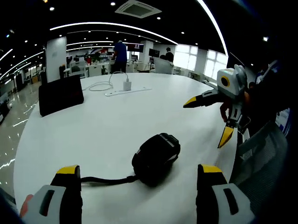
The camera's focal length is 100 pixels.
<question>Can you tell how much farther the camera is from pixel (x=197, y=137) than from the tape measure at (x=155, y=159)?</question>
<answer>Just about 15 cm.</answer>
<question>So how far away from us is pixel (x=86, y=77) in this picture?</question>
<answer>It's roughly 237 cm from the lens.</answer>
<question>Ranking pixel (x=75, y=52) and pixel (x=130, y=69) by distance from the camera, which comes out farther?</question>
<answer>Pixel (x=75, y=52), I'd say.</answer>
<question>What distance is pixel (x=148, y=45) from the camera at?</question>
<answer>559 cm.</answer>
